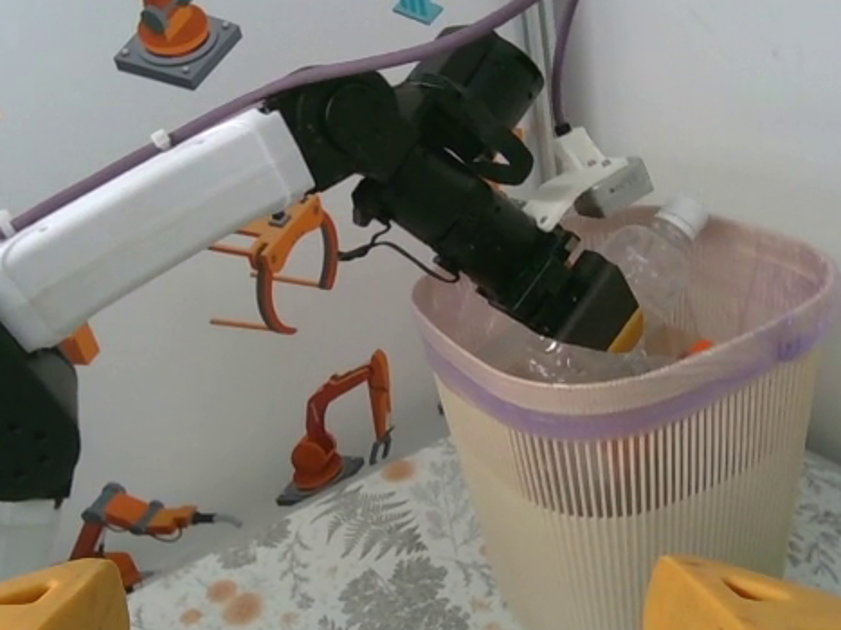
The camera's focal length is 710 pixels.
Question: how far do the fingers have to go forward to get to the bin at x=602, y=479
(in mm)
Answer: Around 264 millimetres

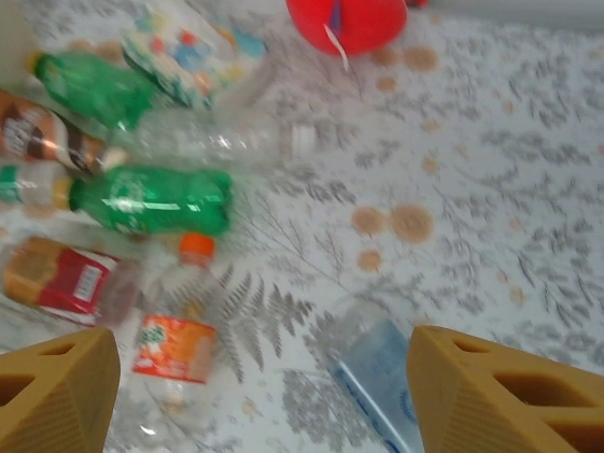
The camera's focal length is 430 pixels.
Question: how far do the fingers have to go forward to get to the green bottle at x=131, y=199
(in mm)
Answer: Around 247 millimetres

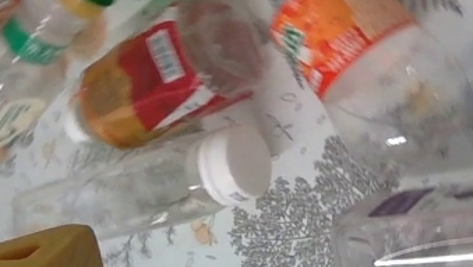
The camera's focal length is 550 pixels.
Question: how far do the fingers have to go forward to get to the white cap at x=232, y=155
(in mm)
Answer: Around 152 millimetres

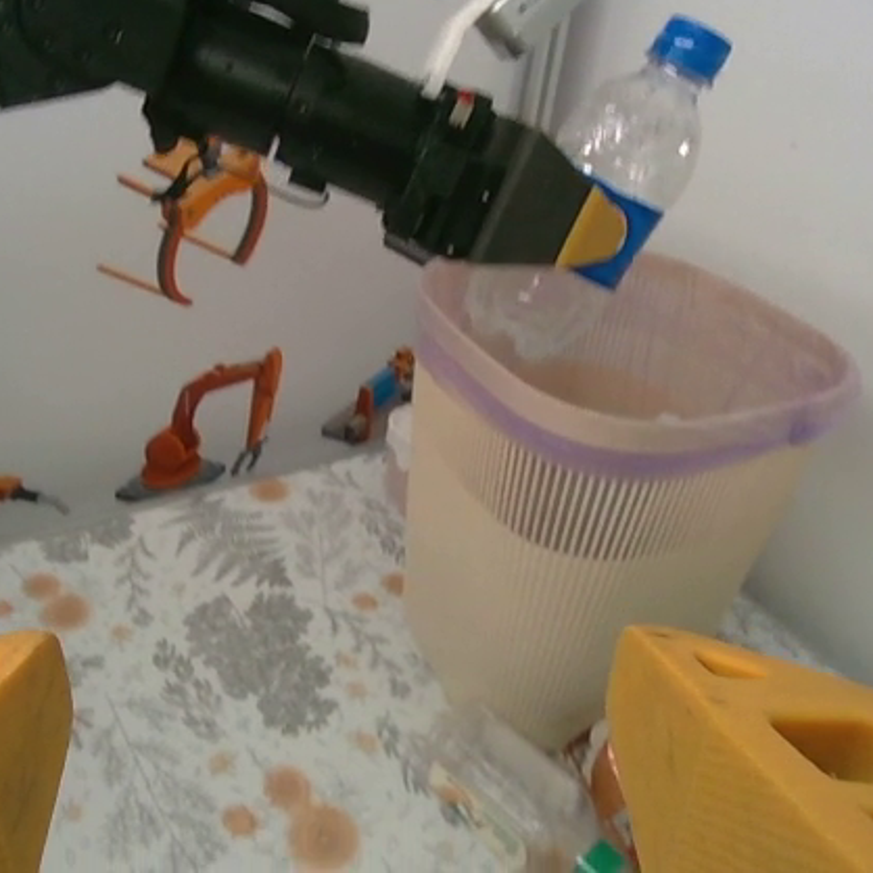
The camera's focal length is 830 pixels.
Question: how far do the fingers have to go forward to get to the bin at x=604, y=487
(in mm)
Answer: Around 312 millimetres

